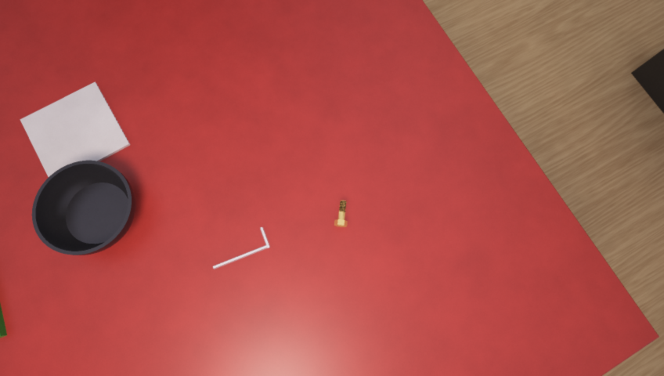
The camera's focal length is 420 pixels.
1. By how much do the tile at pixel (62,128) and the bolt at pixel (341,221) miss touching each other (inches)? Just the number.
10.0
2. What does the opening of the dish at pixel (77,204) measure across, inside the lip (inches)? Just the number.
3.6
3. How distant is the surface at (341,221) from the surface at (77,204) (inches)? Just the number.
11.5
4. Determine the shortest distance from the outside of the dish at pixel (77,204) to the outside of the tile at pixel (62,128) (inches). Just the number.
0.6
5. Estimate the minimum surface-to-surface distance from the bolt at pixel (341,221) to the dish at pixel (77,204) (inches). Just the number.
8.4
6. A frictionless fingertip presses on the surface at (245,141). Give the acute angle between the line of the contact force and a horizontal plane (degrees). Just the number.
90
